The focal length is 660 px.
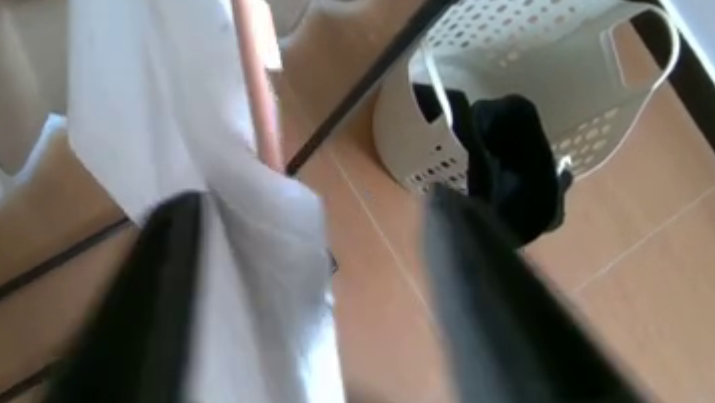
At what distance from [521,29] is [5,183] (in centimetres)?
103.8

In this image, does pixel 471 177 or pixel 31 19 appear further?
pixel 471 177

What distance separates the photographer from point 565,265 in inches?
57.28

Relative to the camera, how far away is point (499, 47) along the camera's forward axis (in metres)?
1.416

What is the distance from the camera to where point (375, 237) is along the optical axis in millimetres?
1341

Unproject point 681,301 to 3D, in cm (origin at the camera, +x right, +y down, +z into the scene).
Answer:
(69.2, 22.0, 151.4)

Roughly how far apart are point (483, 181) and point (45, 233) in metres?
0.781

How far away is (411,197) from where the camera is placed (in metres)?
1.385

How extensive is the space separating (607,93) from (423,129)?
373mm

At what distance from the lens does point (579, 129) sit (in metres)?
1.288

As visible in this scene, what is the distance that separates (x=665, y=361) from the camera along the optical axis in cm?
146.3

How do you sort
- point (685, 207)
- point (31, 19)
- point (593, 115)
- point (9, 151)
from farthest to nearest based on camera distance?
point (685, 207) → point (593, 115) → point (9, 151) → point (31, 19)

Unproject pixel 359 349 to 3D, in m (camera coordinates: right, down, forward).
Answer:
(0.000, 0.289, 1.273)

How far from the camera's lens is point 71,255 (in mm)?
1142

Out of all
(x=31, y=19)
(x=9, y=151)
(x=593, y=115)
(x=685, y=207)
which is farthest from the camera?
(x=685, y=207)

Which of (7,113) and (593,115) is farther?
(593,115)

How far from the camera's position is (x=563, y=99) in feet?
4.415

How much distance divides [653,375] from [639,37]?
0.785 metres

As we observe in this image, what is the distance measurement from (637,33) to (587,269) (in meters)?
0.601

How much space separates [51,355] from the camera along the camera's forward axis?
109.0 cm

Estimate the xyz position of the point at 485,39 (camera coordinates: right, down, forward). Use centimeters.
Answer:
(25.2, -32.7, 139.7)

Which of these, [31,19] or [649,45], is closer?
[31,19]

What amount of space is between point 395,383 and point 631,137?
0.797m
